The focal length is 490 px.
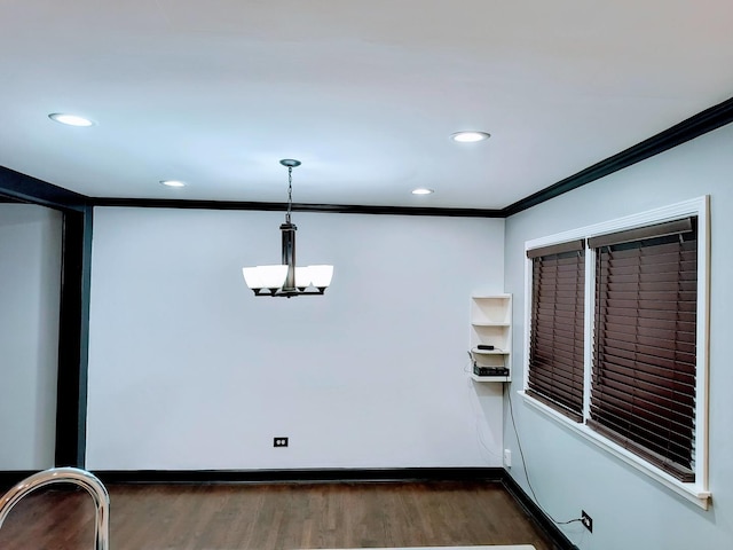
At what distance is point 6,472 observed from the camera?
13.6 feet

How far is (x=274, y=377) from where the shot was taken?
4387 millimetres

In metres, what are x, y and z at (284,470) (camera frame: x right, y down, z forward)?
(-0.73, 1.73, 4.36)

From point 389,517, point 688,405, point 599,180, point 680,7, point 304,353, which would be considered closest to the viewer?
point 680,7

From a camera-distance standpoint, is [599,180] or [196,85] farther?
[599,180]

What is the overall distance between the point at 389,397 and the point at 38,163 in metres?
3.20

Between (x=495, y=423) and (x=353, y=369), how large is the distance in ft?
4.58

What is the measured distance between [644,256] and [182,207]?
3569 millimetres

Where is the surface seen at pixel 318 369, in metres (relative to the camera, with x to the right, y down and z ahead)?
(-0.43, 0.85, 4.42)

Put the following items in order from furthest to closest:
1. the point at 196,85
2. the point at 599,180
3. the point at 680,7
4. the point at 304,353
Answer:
1. the point at 304,353
2. the point at 599,180
3. the point at 196,85
4. the point at 680,7

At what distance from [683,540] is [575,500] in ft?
3.27

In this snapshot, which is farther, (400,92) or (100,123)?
(100,123)

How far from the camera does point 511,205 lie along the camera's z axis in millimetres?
4270

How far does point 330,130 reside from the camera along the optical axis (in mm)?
2320

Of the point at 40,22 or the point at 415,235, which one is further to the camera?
the point at 415,235

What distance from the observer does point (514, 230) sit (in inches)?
170

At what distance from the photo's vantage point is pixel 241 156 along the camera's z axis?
283 cm

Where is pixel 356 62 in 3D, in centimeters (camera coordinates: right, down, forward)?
(-3, -69, 159)

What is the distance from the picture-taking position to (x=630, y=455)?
2498 mm

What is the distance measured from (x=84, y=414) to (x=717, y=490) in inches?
175

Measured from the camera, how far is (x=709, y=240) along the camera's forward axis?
6.72 feet

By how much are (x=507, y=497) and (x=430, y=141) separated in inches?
123

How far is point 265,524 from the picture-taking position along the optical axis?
11.8ft
